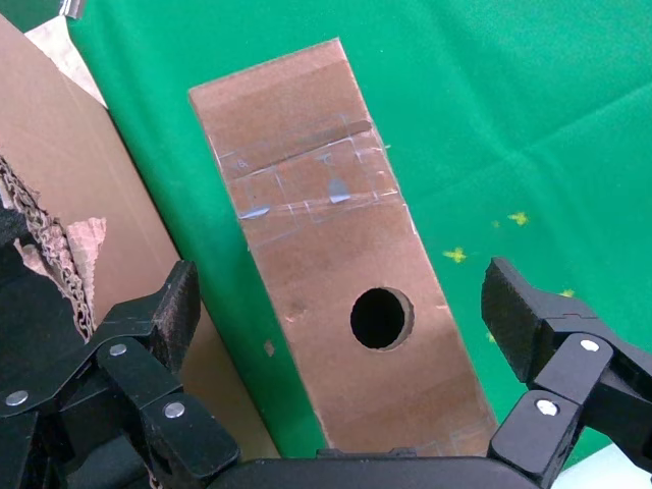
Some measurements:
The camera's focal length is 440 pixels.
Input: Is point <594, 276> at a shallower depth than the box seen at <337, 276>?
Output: Nope
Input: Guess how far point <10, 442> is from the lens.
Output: 3.1 inches
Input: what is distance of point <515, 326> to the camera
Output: 5.3 inches
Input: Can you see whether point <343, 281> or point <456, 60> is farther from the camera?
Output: Point <456, 60>
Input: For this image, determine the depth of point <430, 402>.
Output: 6.0 inches
